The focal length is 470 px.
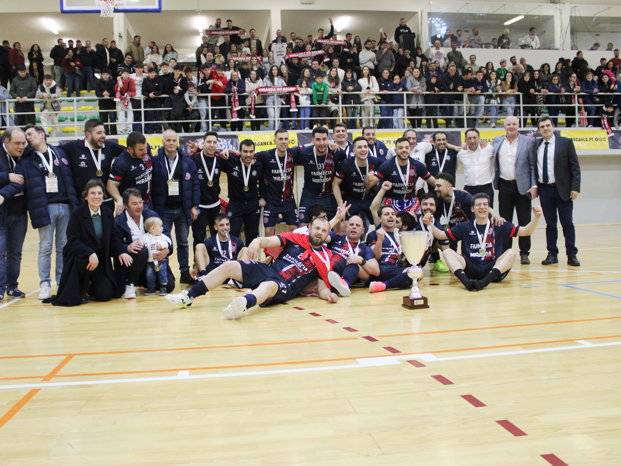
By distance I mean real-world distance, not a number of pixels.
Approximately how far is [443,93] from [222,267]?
11002 millimetres

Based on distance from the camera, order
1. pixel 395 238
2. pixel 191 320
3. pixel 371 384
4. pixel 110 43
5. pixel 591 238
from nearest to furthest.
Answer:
pixel 371 384 → pixel 191 320 → pixel 395 238 → pixel 591 238 → pixel 110 43

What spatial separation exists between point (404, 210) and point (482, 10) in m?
13.6

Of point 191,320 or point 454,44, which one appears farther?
point 454,44

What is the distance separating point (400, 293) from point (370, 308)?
2.99 feet

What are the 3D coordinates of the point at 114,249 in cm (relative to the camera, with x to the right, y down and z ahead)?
(-225, 19, 539)

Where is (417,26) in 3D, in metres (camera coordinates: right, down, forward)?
(4.05, -7.80, 18.07)

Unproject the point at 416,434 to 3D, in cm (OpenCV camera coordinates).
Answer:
(45, 86, 204)

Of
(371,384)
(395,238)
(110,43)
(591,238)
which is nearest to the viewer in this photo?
(371,384)

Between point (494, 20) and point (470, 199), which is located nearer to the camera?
point (470, 199)

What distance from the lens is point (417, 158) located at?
682 centimetres

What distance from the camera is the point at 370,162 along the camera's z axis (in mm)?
6564

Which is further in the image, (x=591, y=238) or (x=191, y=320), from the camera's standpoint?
(x=591, y=238)

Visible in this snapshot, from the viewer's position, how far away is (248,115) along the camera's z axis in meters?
12.9

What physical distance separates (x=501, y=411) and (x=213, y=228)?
5231mm

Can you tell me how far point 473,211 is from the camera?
5.76 meters

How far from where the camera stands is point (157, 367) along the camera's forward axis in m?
2.99

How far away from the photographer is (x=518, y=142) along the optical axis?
6.98 metres

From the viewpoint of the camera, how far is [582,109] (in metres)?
14.7

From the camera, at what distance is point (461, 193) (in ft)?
21.7

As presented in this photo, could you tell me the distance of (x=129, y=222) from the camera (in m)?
5.65

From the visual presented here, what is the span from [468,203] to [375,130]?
3872 millimetres

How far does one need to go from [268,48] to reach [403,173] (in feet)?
41.9
